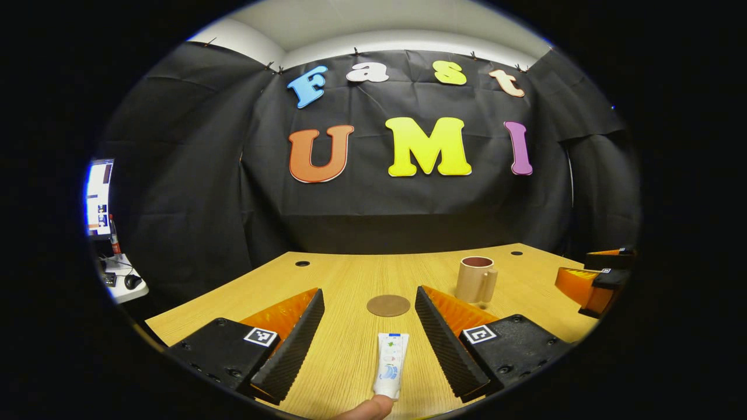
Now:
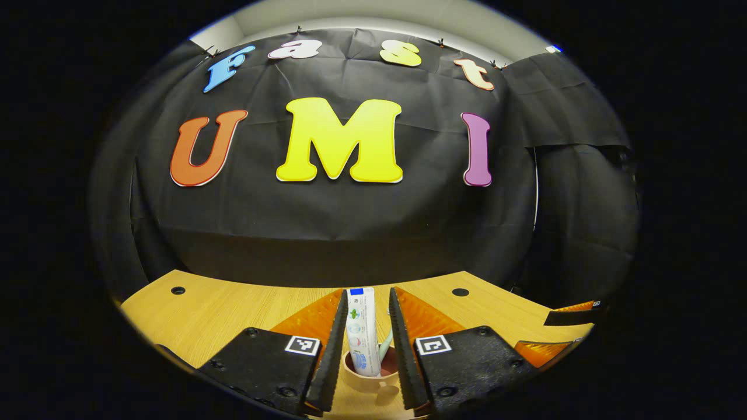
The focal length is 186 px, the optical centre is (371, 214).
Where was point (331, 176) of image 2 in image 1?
[426, 172]
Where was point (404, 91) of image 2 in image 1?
[461, 108]
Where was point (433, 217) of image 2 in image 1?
[494, 199]
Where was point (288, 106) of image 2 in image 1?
[387, 124]
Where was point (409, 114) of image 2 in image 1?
[468, 126]
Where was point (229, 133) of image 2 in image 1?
[344, 143]
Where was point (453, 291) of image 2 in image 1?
[511, 253]
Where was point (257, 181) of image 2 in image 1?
[373, 177]
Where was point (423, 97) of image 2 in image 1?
[475, 111]
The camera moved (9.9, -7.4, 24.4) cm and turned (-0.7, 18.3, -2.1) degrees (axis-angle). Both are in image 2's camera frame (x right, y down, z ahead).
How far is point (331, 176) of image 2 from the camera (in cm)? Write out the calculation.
In image 1: (426, 172)
Lens distortion: too large to triangulate
Depth ≈ 46.3 cm
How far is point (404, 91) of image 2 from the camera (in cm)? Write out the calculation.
In image 1: (461, 108)
Lens distortion: too large to triangulate
Depth ≈ 51.6 cm
